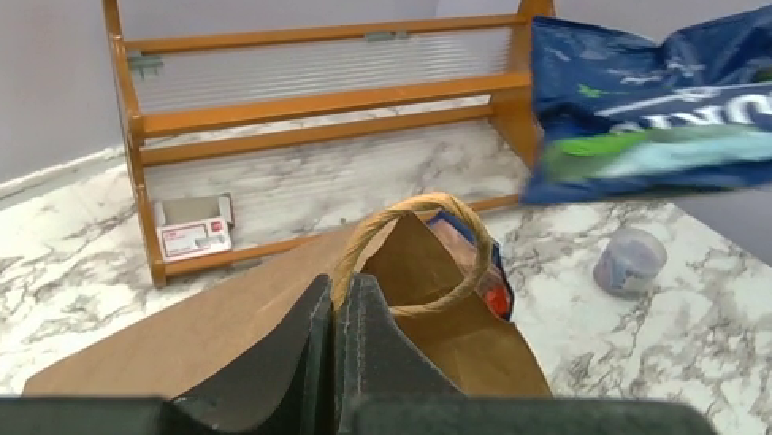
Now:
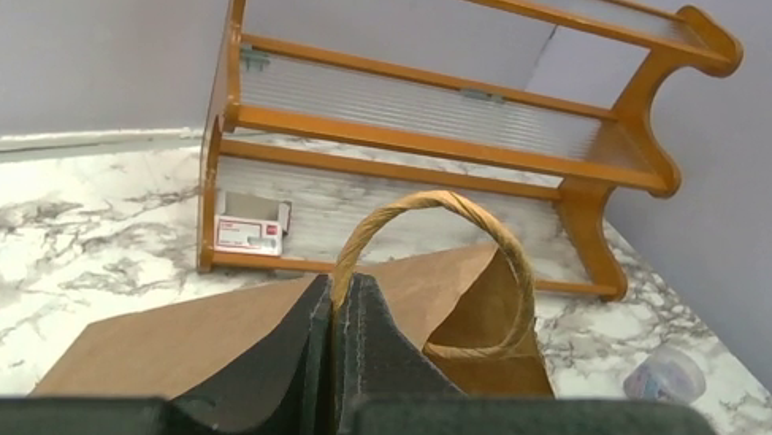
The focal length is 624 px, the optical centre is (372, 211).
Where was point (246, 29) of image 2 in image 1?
[128, 37]
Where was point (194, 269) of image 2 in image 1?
[152, 286]
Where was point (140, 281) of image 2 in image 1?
[101, 314]
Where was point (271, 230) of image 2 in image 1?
[217, 227]
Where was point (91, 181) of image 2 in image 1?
[25, 230]
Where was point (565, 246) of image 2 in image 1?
[509, 158]
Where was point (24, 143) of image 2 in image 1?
out of view
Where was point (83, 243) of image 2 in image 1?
[34, 293]
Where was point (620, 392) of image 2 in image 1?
[592, 284]
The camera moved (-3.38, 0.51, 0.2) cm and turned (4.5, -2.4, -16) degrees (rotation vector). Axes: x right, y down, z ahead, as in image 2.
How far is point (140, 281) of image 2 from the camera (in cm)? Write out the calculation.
Same point in image 1: (101, 314)
Lens distortion: small
With the camera's turn undone = (101, 314) rotated by (-4.5, 2.4, 16) degrees = (104, 287)
Shift in x = 104 − 140 = -36 px
Pixels from centre = 104 − 372 = -268 px
Depth = (focal length × move right − pixels from centre × move ahead) ÷ shift = (624 × (-3.38) − (-268) × 0.2) ÷ (-36) = (-2109.12 − (-53.6)) ÷ (-36) = -2055.52 ÷ (-36) = 57.1 cm
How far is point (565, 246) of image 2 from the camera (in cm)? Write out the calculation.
Same point in image 1: (509, 158)
Lens distortion: small
With the camera's turn undone = (509, 158) rotated by (-4.5, 2.4, 16) degrees = (539, 250)
Shift in x = 539 − 565 = -26 px
Pixels from centre = 539 − 372 = 167 px
Depth = (focal length × move right − pixels from centre × move ahead) ÷ shift = (624 × (-3.38) − 167 × 0.2) ÷ (-26) = (-2109.12 − 33.4) ÷ (-26) = -2142.52 ÷ (-26) = 82.4 cm
